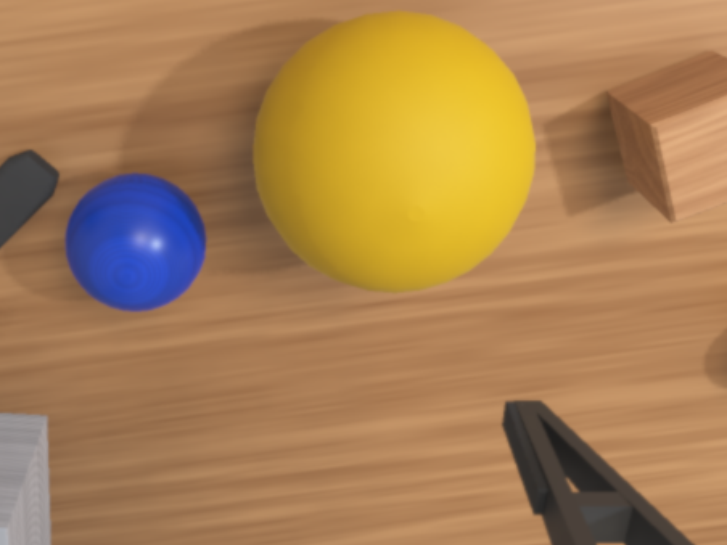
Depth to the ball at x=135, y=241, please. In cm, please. Depth: 20.7 cm.
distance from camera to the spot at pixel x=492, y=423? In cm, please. Somewhere near 30.2 cm.
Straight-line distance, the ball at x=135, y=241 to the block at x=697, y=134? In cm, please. Approximately 15.1 cm.
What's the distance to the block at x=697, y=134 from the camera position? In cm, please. About 21.8 cm from the camera.
